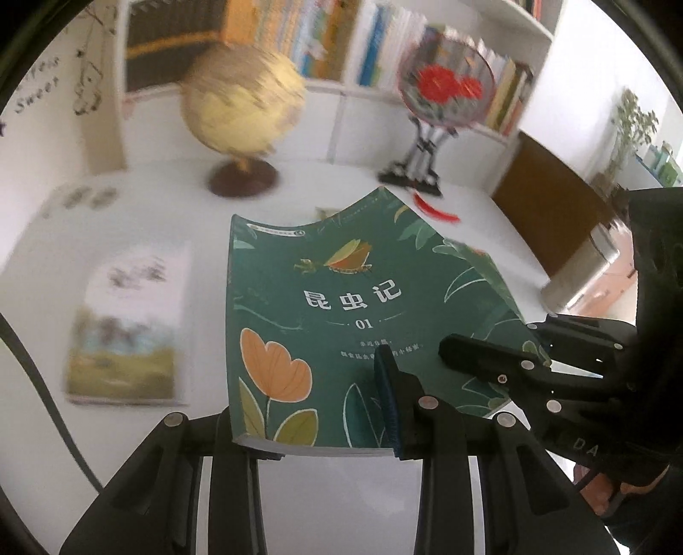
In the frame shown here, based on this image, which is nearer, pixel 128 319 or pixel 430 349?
pixel 430 349

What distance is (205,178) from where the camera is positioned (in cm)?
43.6

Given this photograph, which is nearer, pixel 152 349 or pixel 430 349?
pixel 430 349

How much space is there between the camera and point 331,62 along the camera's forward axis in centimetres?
40.4

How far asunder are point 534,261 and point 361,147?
0.493 m

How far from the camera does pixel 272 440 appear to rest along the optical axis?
64mm

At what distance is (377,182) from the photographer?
1.765 feet

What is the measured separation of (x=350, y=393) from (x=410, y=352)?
5.1cm

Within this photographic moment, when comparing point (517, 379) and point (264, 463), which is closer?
point (517, 379)

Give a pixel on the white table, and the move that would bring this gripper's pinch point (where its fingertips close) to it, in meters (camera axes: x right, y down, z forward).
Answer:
[127,205], offset (-0.391, -0.182, 0.222)

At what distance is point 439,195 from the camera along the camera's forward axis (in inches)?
21.91

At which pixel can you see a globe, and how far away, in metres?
(243,106), 0.268 metres

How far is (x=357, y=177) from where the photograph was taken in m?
0.534

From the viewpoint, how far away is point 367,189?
51.0cm

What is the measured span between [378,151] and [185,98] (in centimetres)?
43.3

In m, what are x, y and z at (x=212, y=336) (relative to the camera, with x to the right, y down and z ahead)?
(-0.136, 0.056, 0.255)

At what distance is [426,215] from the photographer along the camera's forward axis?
49.3 cm

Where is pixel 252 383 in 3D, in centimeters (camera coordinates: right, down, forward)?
(-3.0, 3.4, 8.2)

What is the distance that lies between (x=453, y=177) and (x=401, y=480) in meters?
0.706

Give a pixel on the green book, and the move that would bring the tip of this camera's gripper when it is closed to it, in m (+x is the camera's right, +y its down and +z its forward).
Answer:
(342, 319), offset (0.002, -0.015, 0.014)
